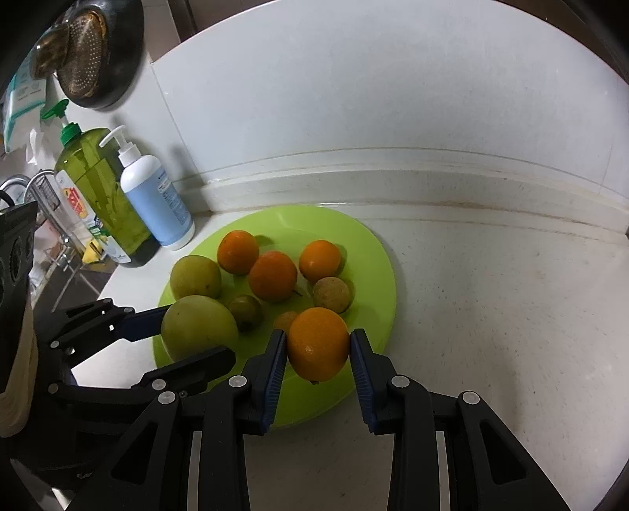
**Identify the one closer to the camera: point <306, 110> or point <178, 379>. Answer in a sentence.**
It's point <178, 379>.

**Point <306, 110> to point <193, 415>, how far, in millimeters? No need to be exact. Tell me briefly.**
Best guess: 261 millimeters.

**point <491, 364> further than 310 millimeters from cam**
No

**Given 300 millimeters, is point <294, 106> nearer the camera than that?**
Yes

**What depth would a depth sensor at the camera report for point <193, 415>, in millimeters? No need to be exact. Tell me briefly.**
Estimated at 62 millimeters.

